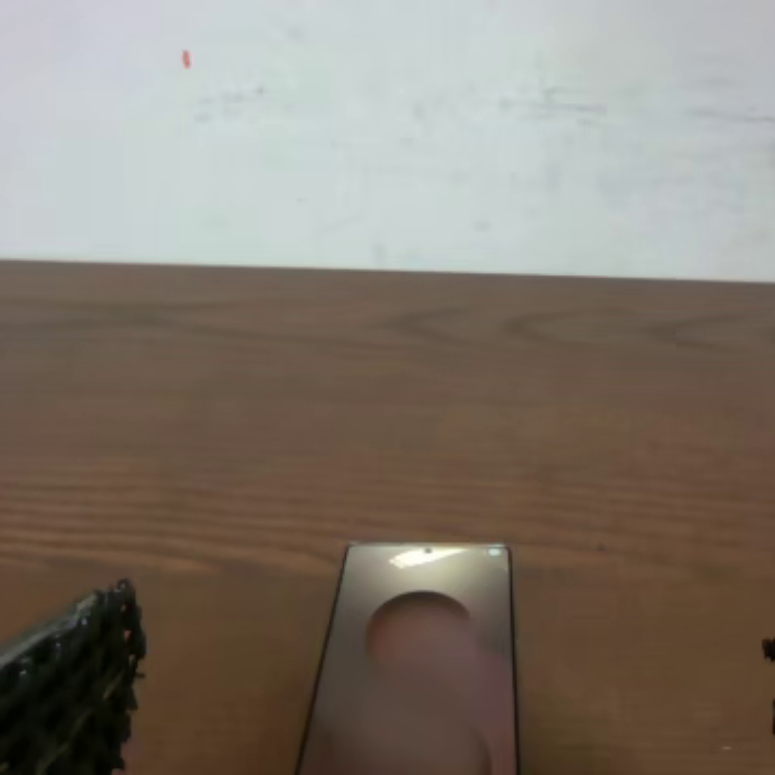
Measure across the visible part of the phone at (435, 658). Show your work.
Physical size: about 7.8 cm
Opposite edges: (321, 658), (513, 658)
Size in pixels = 513 - 321 = 192 px
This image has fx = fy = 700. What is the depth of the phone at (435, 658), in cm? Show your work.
Depth = focal length * physical size / size in pixels = 700 * 7.8 / 192 = 28.4 cm
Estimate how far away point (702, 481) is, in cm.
38.9
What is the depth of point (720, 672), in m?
0.286
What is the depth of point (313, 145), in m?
0.553
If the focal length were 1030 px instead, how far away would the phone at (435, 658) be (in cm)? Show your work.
Depth = focal length * physical size / size in pixels = 1030 * 7.8 / 192 = 41.8 cm
